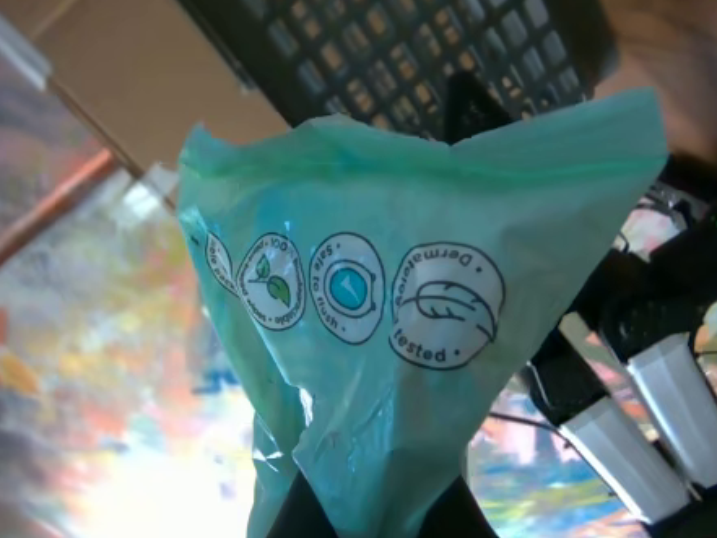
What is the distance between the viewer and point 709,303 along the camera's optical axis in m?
0.414

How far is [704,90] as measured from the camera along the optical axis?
38.6 cm

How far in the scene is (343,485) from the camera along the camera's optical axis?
0.226 ft

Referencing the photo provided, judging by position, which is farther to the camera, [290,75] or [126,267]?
[126,267]

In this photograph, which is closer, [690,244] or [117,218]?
[690,244]

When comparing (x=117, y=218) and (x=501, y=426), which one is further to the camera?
(x=501, y=426)

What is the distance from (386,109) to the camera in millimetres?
438

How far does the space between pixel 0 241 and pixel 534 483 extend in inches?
52.32

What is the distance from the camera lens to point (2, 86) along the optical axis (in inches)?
32.50

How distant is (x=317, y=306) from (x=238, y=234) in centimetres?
2.0

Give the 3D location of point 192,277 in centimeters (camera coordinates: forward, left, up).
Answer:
(100.6, 31.5, -1.5)

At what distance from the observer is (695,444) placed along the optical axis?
0.468m

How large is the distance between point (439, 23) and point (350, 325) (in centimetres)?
40.6

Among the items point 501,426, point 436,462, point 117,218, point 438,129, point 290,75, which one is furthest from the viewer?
point 501,426

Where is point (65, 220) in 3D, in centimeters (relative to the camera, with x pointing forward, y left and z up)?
(93.4, 51.8, 8.6)

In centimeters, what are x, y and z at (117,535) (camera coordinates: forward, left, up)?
(128.0, 58.8, -65.2)

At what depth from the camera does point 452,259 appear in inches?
2.65

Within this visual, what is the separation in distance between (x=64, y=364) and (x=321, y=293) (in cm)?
116.4

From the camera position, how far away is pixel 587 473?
1.379 meters

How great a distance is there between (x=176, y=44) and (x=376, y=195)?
87.7 cm

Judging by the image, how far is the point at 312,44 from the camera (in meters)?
0.404

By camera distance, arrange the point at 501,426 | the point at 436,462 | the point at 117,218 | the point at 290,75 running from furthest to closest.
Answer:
the point at 501,426 > the point at 117,218 > the point at 290,75 > the point at 436,462

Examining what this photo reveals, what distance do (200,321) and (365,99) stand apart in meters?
0.735
